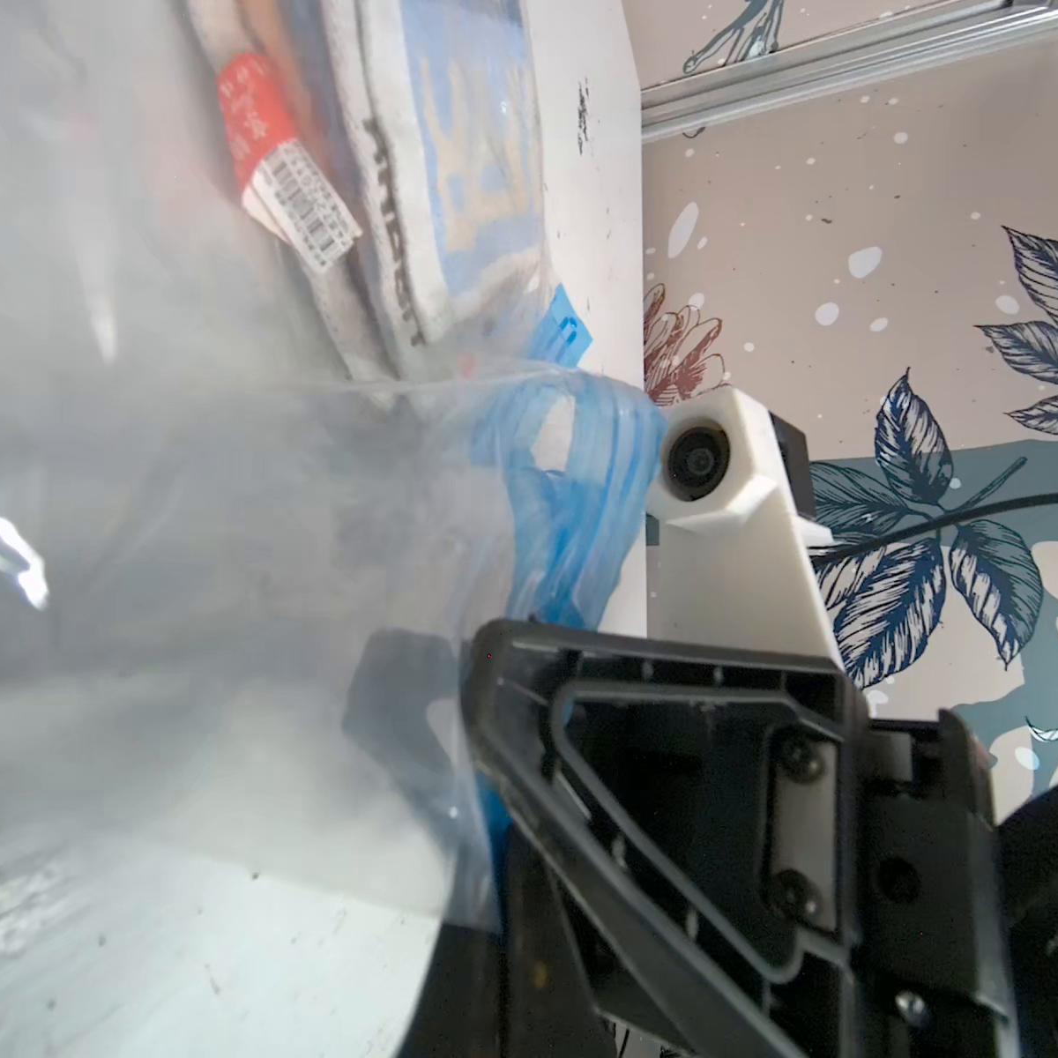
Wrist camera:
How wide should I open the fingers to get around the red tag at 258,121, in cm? It's about 1.6 cm across.
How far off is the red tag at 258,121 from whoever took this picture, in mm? Estimated at 110 mm.
